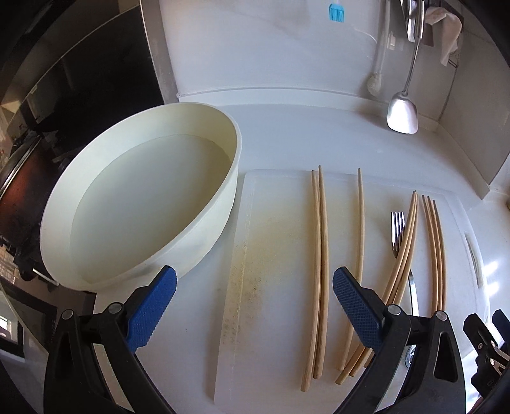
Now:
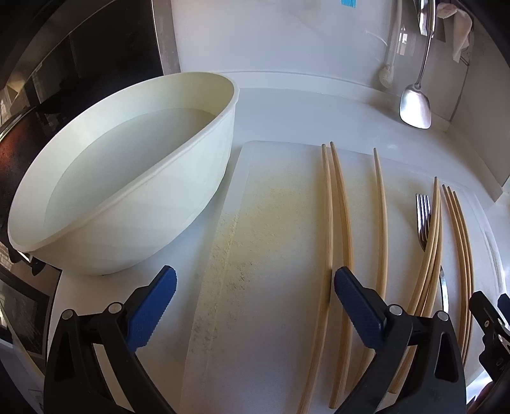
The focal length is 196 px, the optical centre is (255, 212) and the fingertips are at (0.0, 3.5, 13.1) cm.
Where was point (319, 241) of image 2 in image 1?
[311, 260]
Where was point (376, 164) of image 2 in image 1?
[359, 185]
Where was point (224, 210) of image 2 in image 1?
[236, 236]
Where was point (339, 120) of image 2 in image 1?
[329, 136]
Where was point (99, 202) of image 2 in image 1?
[120, 228]
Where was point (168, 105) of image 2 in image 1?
[172, 131]
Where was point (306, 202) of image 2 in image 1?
[299, 227]
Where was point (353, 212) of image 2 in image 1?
[337, 233]
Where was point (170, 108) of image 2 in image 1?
[174, 134]
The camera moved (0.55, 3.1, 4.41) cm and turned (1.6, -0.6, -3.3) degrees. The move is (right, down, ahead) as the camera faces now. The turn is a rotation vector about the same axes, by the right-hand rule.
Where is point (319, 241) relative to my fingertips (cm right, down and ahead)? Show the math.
In image 1: (311, 260)
Lens distortion: small
With the camera's turn undone = (311, 260) rotated by (-1.6, 0.6, 3.3) degrees = (311, 269)
Shift in y = 269 - 241 = 28 px
Pixels from centre = 269 - 212 = 57 px
Depth = (focal length * move down - pixels from centre * move ahead) / shift = (196 * 3.1 - 57 * 4.41) / 28 = (607.6 - 251.37) / 28 = 356.23 / 28 = 12.7 cm
Right of the camera: about 4.4 cm
Down from the camera: about 2.0 cm
From the fingertips = (right, down, depth) - fingertips = (4.4, 2.0, 12.7) - (0.0, 3.5, 13.1) = (4.4, -1.5, -0.4) cm
Between the fingers? maybe
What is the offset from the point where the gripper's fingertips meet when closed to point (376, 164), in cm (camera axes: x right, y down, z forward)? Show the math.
In image 1: (359, 185)
Lens distortion: too large to triangulate
Estimated depth: about 18.0 cm
Right of the camera: about 13.3 cm
Down from the camera: about -5.3 cm
From the fingertips = (right, down, depth) - fingertips = (13.3, -5.3, 18.0) - (0.0, 3.5, 13.1) = (13.3, -8.8, 4.9) cm
Between the fingers? no
